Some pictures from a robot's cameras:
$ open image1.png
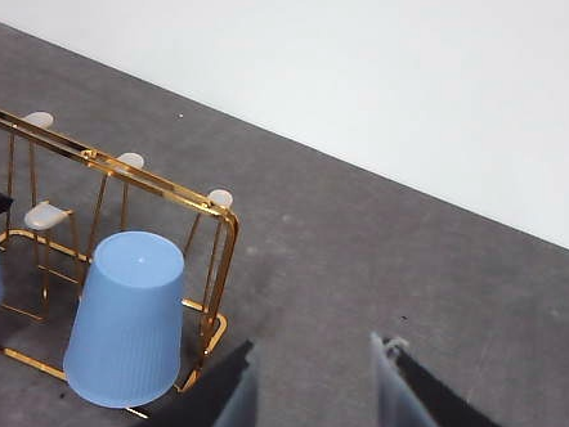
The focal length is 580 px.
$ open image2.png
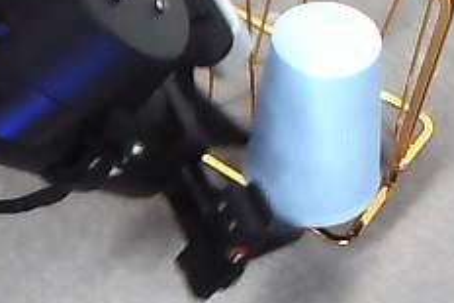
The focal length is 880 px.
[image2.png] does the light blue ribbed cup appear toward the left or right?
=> right
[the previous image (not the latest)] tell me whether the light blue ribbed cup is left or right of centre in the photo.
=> left
